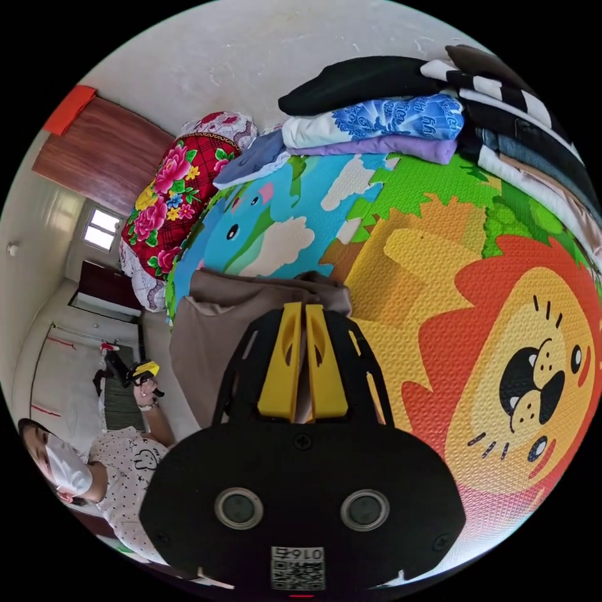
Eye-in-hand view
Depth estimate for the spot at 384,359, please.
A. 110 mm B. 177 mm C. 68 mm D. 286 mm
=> B. 177 mm
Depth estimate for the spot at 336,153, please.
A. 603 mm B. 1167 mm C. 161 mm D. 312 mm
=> D. 312 mm
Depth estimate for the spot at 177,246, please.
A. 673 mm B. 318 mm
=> A. 673 mm
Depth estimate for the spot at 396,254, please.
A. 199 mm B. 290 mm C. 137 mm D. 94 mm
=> A. 199 mm
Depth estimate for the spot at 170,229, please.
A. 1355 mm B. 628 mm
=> B. 628 mm
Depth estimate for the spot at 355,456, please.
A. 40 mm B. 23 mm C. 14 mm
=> A. 40 mm
